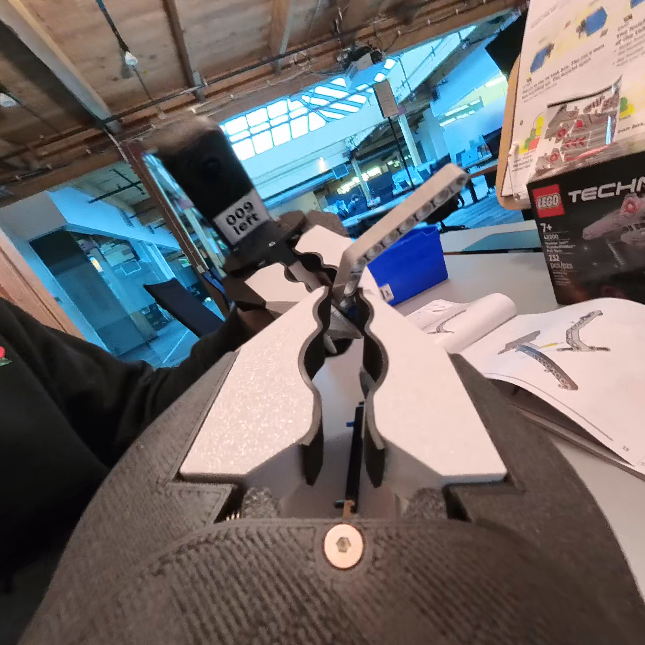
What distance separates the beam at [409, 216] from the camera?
That's 12.3 cm.
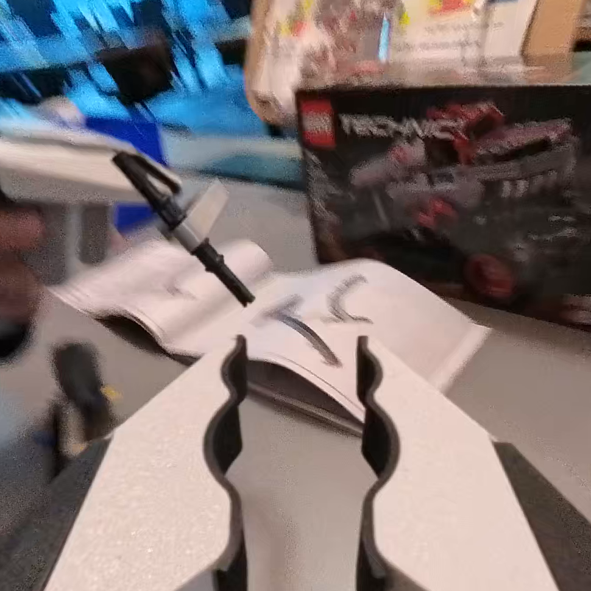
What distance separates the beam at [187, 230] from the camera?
That's 20.7 cm.
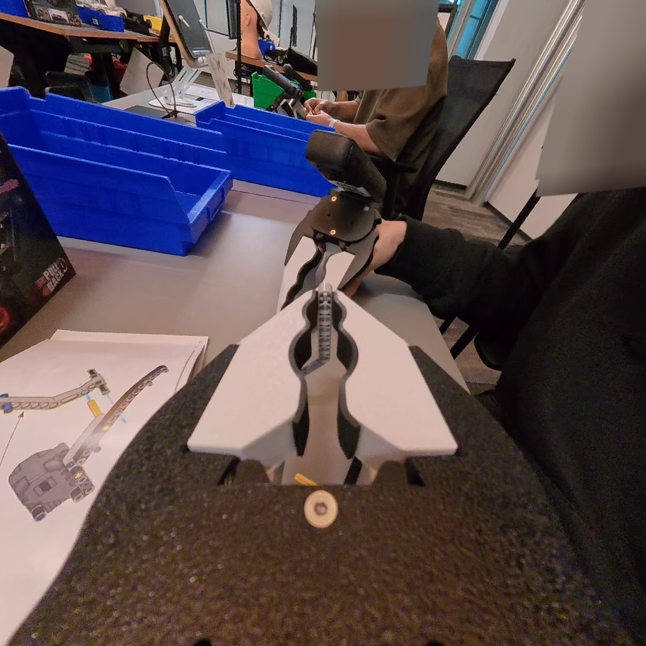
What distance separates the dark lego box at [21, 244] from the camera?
That's 22.9 cm.
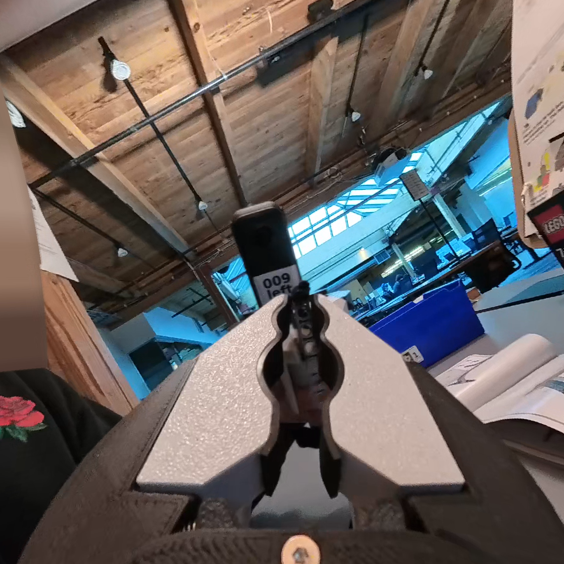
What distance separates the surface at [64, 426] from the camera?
That's 32.8 cm.
